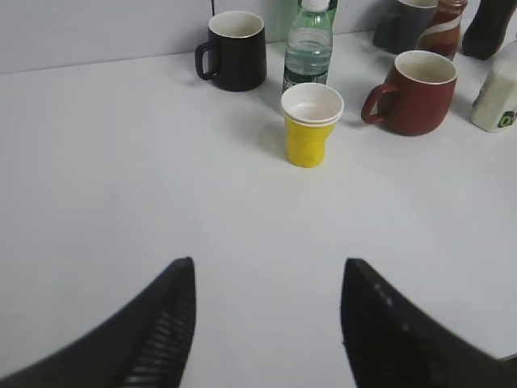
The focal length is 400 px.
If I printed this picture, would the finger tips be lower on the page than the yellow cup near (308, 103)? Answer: yes
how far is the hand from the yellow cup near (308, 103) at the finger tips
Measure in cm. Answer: 39.3 cm
